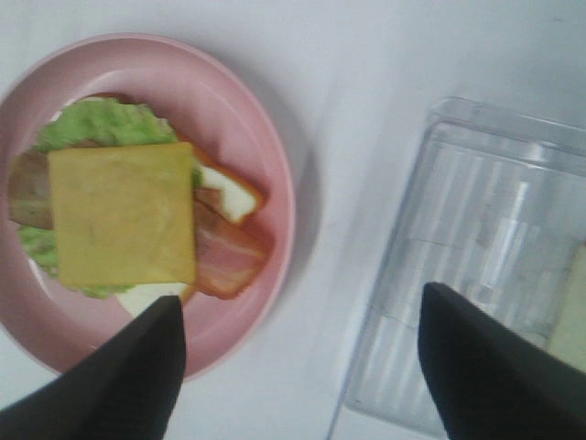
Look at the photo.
Seen from the camera, the point at (461, 407) lies at a depth of 9.6 cm.
From the viewpoint of this photo, the point at (58, 93) is 28.0 cm away.
Relative to the camera, the point at (181, 412) sits at a depth of 30.5 cm.
A string stretched from the point at (461, 407) to the point at (232, 85) would measure 20.4 cm.
The estimated depth of the point at (151, 82) from the camera is 28.3 cm.
Along the camera's viewing axis, the point at (232, 85) is 25.4 cm out.
The distance of the point at (181, 412) from the point at (27, 101) is about 21.8 cm.
Seen from the camera, the point at (27, 101) lies at a depth of 27.5 cm.
